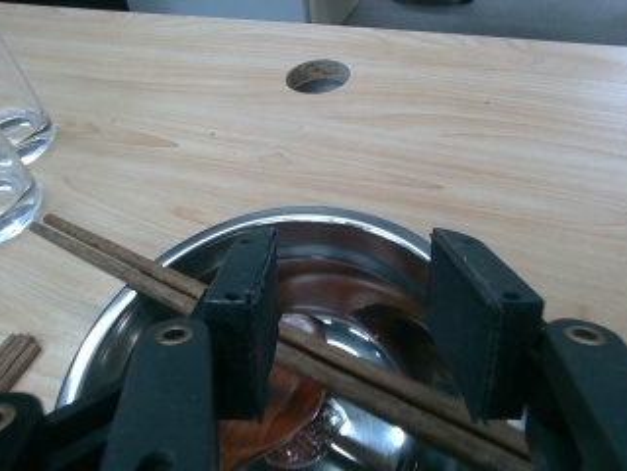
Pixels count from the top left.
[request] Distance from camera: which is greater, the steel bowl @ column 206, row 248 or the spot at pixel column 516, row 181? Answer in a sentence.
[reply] The spot at pixel column 516, row 181 is the farther one.
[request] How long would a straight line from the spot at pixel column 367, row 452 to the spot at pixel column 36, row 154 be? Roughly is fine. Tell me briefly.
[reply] Roughly 0.29 meters in a straight line.
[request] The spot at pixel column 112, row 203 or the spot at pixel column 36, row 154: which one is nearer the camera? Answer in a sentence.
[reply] It looks like the spot at pixel column 112, row 203 is nearer.
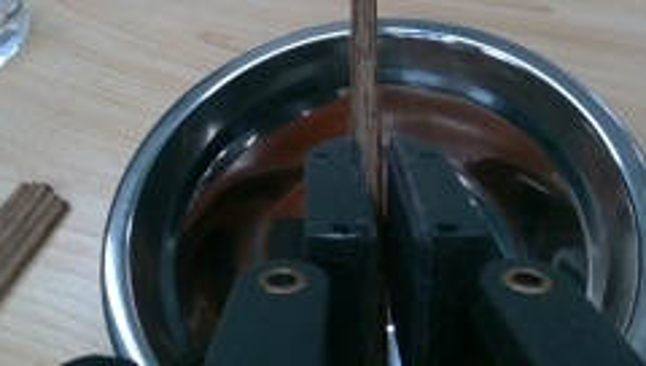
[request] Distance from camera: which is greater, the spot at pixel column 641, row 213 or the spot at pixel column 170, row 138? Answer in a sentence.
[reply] The spot at pixel column 170, row 138 is the farther one.
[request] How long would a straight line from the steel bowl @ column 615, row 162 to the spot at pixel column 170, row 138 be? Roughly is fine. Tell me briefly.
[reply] Roughly 0.12 meters in a straight line.
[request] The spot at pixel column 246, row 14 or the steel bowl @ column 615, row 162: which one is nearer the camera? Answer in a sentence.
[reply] It looks like the steel bowl @ column 615, row 162 is nearer.
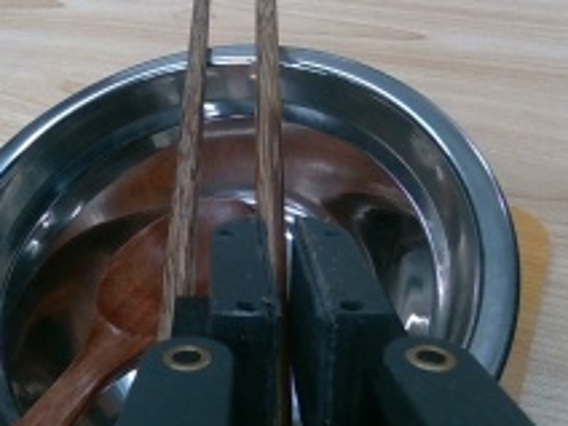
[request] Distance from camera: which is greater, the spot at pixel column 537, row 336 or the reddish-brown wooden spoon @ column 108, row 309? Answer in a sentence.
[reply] The spot at pixel column 537, row 336 is the farther one.
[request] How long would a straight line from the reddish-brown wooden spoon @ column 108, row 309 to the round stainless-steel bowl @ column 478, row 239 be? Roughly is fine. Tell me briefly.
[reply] Roughly 0.09 meters in a straight line.
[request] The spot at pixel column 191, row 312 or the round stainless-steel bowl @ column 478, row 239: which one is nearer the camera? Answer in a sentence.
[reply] It looks like the spot at pixel column 191, row 312 is nearer.
